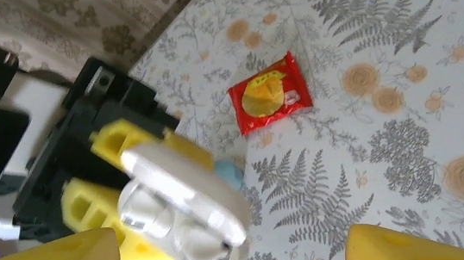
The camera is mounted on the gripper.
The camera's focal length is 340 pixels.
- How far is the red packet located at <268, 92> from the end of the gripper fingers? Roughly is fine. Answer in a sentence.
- It's 35 cm.
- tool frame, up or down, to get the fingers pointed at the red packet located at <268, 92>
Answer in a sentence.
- It's down.
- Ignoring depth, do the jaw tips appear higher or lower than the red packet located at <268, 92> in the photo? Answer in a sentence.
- The jaw tips are lower in the photo.
